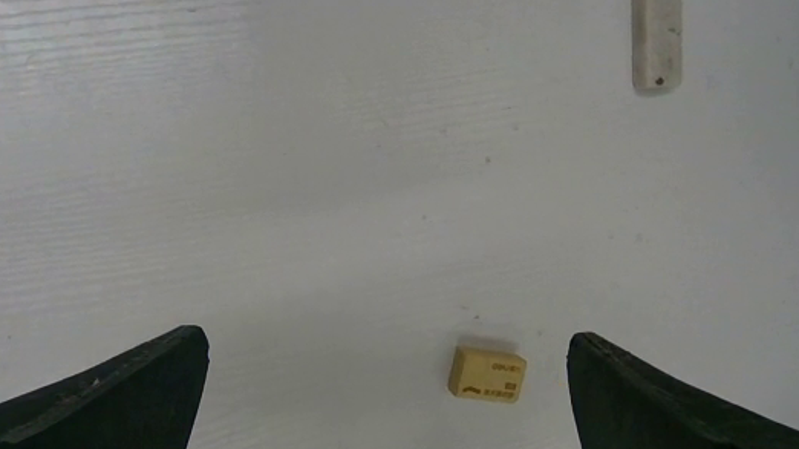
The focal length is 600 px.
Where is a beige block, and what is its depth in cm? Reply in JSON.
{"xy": [489, 373], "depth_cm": 27.8}
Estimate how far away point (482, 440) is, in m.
0.297
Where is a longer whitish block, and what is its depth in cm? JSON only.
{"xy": [657, 26], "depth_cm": 27.5}
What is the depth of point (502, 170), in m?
0.276
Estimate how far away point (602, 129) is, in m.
0.287
